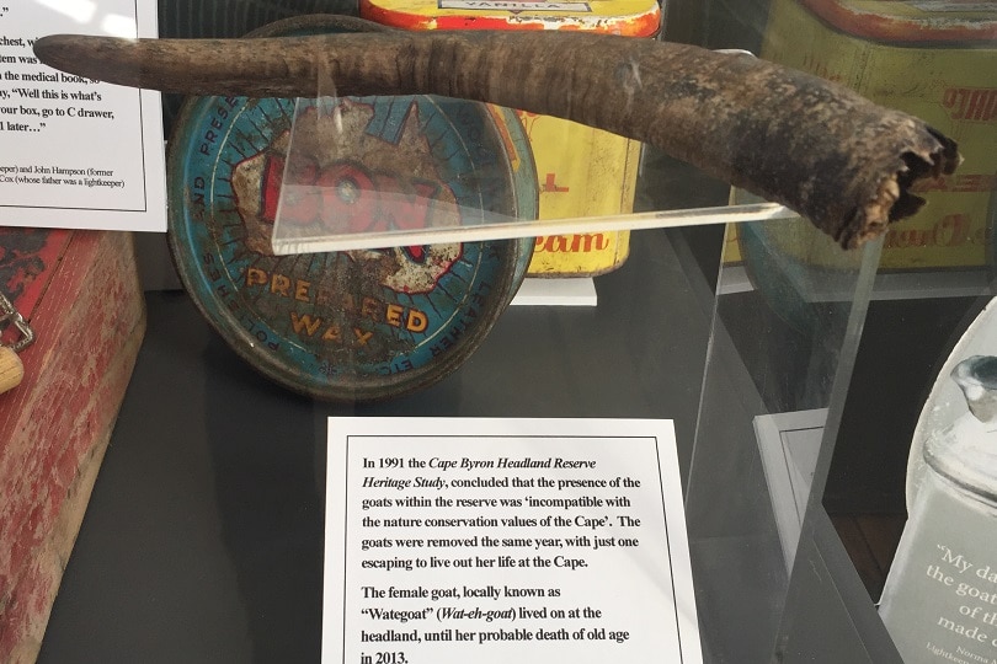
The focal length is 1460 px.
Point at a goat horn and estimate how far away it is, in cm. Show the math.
Position in the image: (588, 87)
Opposite edges: (35, 43), (958, 161)
Apparent span = √((958 - 35)² + (161 - 43)²) = 931 px
Real span ≈ 25.6 cm
Depth = focal length × real span / apparent span = 1460 × 25.6 / 931 = 40.1 cm
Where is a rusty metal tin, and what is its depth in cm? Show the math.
Position in the image: (350, 288)
Opposite edges: (172, 221), (527, 262)
Apparent span = √((527 - 172)² + (262 - 221)²) = 357 px
Real span ≈ 13.7 cm
Depth = focal length × real span / apparent span = 1460 × 13.7 / 357 = 56.0 cm
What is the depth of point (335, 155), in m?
0.46
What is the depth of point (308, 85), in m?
0.45
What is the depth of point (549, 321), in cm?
63.1
